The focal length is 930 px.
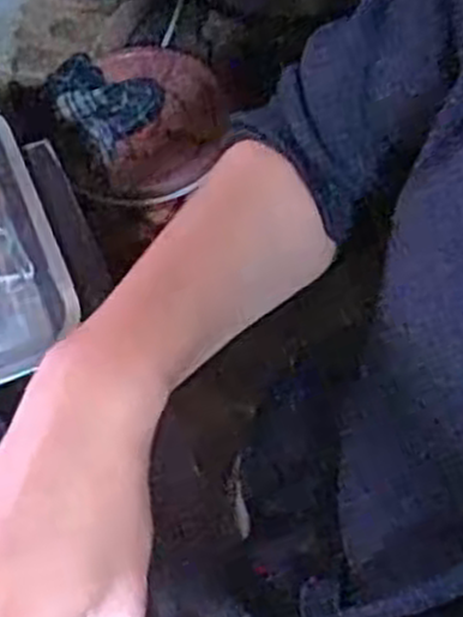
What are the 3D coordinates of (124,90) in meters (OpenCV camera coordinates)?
(-0.151, -0.309, 1.290)

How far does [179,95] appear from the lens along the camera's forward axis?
1319 millimetres

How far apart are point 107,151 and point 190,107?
0.142m

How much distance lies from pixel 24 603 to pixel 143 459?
0.189ft

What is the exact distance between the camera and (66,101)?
128.1 centimetres

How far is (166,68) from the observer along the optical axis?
1344 mm

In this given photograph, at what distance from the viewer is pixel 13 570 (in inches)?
10.46

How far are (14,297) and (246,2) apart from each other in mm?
719

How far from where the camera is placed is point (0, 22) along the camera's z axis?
153.6cm

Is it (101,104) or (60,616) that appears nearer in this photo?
(60,616)

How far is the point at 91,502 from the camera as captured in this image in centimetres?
28.1

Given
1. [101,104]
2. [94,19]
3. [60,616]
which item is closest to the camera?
[60,616]

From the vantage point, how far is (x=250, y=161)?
40.7cm

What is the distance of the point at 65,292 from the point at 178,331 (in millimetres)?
391

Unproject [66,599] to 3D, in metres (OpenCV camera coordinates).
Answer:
(-0.047, 0.083, 0.269)

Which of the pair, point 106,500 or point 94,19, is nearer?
point 106,500

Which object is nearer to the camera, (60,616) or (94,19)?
(60,616)

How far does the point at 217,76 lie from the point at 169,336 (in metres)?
1.095

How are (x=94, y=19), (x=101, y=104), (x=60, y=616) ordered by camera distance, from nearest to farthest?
(x=60, y=616) → (x=101, y=104) → (x=94, y=19)

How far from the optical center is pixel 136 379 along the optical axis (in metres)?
0.306

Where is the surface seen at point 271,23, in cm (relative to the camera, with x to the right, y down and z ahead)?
(5.7, -40.2, 129.7)

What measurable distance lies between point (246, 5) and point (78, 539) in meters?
1.126

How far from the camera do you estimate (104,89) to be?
4.211 feet
